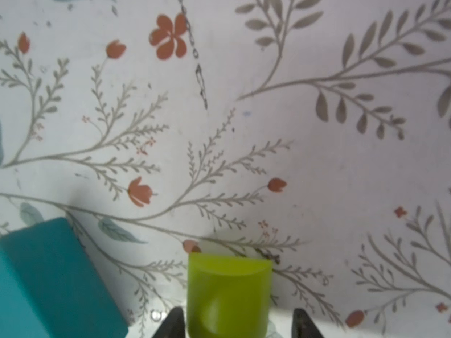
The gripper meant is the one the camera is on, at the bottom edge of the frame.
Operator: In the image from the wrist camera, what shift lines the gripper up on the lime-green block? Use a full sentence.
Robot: Pointing the fingers straight at the lime-green block calls for a shift of 0.004 m left and 0.018 m up.
